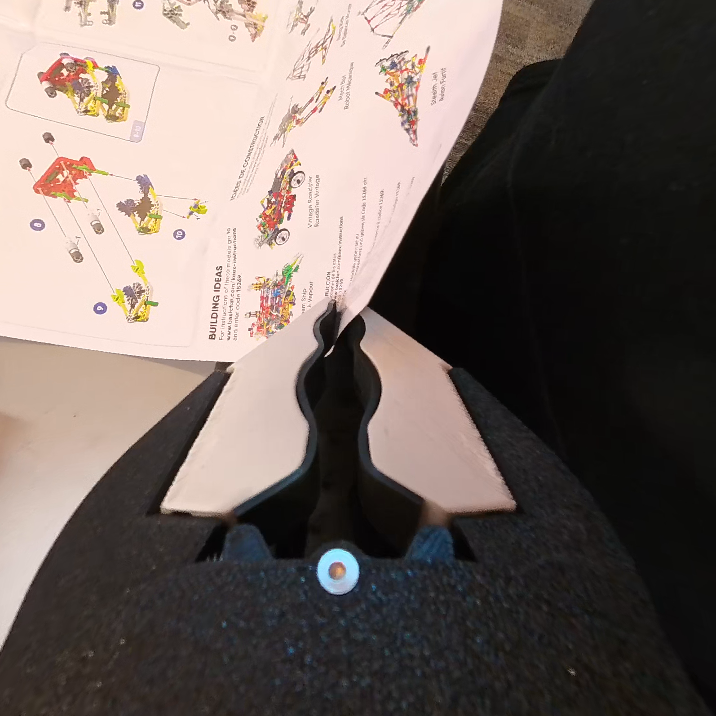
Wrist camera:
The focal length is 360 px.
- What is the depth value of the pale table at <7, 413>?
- Seen from the camera, the pale table at <7, 413> lies at a depth of 18.0 centimeters.
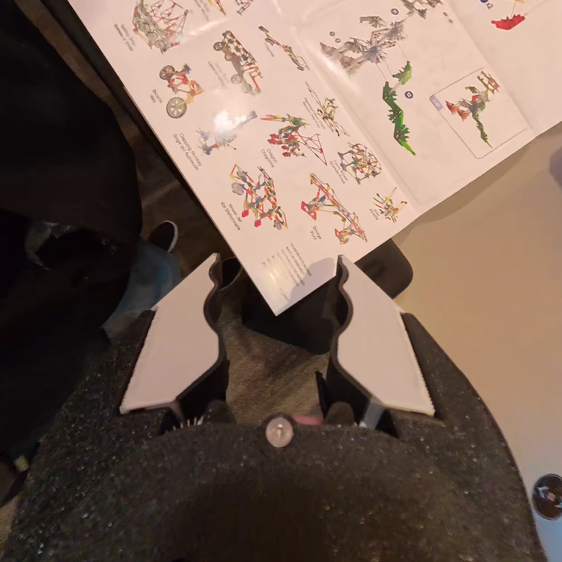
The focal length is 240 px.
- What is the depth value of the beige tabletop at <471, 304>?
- Seen from the camera, the beige tabletop at <471, 304> lies at a depth of 19.8 centimeters.
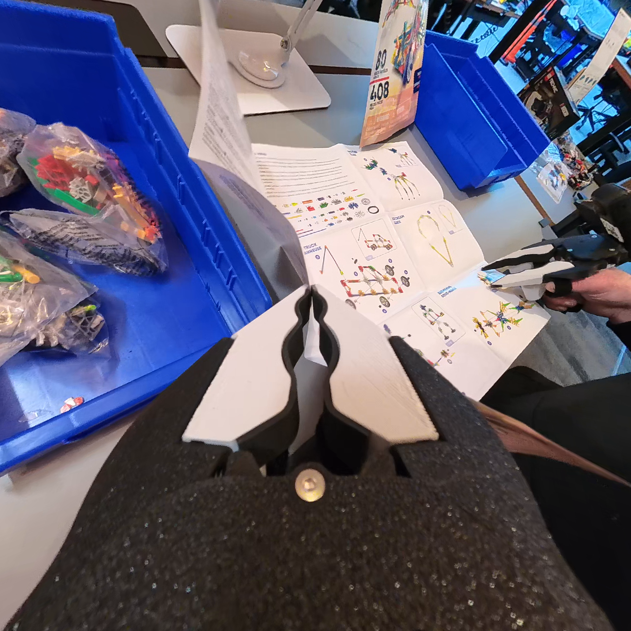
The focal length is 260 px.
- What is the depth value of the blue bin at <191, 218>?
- Seen from the camera, the blue bin at <191, 218> lies at a depth of 24.1 centimeters.
